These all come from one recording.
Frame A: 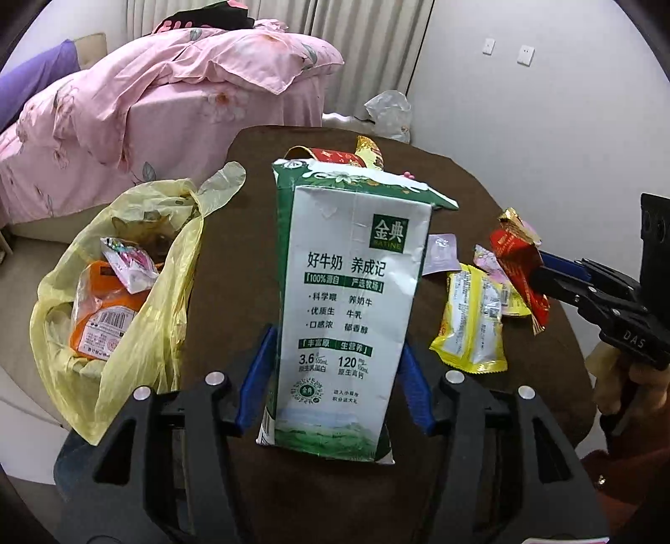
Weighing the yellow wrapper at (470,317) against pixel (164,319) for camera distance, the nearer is pixel (164,319).
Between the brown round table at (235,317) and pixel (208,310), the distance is 2 cm.
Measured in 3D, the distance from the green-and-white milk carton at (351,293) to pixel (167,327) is 16 cm.
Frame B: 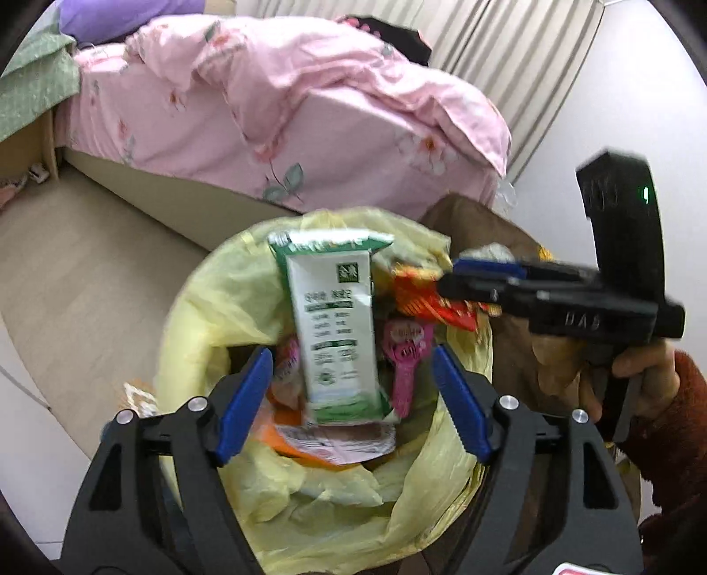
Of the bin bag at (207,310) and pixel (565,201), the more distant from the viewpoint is pixel (565,201).
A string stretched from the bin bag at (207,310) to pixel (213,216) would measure 62 cm.
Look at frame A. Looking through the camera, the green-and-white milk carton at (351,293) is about 10 cm away.
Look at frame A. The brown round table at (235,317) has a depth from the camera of 18 cm.
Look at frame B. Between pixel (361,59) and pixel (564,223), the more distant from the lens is pixel (564,223).
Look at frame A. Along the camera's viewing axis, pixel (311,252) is 10 cm out.
